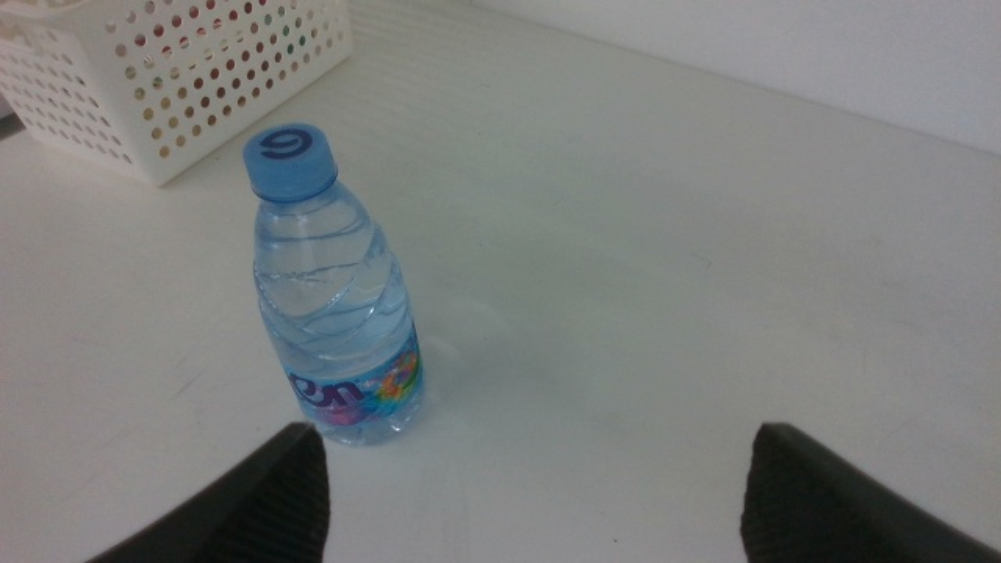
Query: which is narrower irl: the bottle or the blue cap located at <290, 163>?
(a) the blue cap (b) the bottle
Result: a
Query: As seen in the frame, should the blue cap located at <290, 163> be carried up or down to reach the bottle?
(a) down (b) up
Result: a
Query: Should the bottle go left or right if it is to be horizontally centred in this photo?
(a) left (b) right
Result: b
